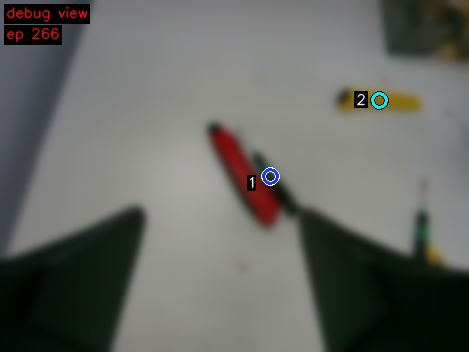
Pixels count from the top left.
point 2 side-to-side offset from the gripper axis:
0.218 meters right
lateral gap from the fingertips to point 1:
0.054 meters right
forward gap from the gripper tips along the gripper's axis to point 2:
0.270 meters
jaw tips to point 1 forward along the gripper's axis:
0.153 meters
